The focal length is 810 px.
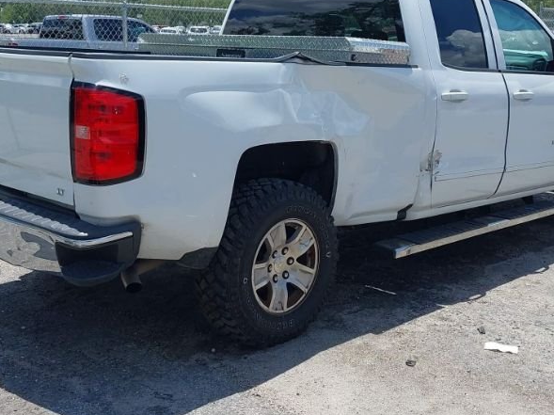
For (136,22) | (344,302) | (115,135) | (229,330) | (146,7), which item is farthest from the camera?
(136,22)

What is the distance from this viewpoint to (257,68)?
13.5 ft

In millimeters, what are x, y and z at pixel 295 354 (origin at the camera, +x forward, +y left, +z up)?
(4461, -101, -797)

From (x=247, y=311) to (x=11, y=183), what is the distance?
1.39m

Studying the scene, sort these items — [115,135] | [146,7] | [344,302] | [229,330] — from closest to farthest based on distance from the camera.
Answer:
1. [115,135]
2. [229,330]
3. [344,302]
4. [146,7]

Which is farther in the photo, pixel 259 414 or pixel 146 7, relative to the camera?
pixel 146 7

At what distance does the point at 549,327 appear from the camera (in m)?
4.95

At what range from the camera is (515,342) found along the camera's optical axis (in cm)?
471

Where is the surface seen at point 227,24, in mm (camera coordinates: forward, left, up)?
(6058, 375, 1369)

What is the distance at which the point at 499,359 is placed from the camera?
4.47 meters

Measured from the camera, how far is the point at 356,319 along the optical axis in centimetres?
500

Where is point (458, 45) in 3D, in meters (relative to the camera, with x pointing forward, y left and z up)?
(5.48, -1.22, 1.09)

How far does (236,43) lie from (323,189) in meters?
1.39

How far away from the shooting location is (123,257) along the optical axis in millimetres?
3731

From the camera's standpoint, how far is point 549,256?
6.49 meters

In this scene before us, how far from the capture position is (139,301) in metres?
5.21

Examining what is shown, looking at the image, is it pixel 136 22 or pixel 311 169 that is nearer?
pixel 311 169

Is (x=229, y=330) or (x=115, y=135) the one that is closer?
(x=115, y=135)

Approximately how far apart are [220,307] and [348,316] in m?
1.12

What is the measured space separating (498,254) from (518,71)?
1.48 meters

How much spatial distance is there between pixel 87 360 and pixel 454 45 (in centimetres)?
311

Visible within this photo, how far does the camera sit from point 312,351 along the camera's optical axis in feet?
14.8

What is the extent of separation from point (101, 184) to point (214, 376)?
1.19 metres
